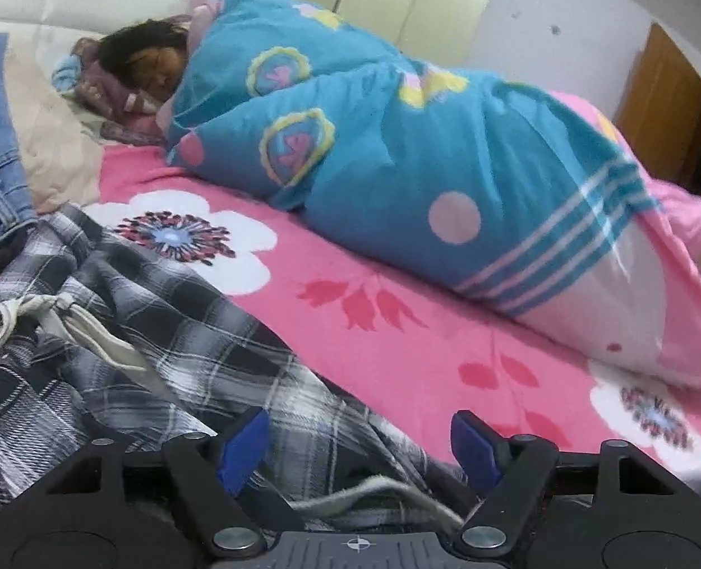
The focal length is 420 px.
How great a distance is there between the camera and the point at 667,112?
1927mm

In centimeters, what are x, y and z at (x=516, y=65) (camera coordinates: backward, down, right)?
(-219.8, -137.5, 100.7)

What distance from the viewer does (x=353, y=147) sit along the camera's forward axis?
0.53 metres

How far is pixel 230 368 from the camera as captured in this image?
0.19 metres

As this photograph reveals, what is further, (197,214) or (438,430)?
(197,214)

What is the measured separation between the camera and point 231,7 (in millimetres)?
680

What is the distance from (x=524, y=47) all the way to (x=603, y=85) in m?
0.56

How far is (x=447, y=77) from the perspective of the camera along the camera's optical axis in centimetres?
51.3

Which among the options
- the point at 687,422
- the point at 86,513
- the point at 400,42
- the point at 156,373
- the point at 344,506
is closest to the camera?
the point at 86,513

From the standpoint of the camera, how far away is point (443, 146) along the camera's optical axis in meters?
0.46

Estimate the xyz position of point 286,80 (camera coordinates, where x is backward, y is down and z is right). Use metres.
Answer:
(-0.641, -0.344, -0.107)

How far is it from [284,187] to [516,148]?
0.31 metres

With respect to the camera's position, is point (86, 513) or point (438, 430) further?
point (438, 430)

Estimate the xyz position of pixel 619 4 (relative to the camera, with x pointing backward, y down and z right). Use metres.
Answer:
(-1.868, -1.895, 1.726)

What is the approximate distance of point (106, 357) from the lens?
186 millimetres

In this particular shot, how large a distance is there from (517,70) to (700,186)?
4.834 feet

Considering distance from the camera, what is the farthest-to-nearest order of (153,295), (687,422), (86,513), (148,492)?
(687,422), (153,295), (148,492), (86,513)

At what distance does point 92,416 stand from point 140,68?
897 mm

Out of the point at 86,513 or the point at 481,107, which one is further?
the point at 481,107

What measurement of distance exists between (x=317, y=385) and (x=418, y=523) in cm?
8.2

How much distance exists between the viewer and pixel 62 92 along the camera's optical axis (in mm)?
706

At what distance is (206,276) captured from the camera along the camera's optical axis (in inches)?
14.04

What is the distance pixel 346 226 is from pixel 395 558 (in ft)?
1.58
